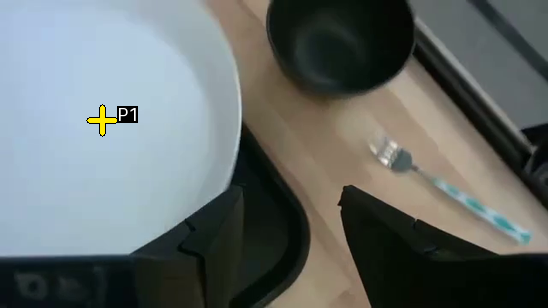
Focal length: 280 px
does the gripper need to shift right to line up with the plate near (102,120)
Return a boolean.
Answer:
false
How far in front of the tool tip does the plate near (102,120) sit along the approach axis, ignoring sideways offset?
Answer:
4.5 inches
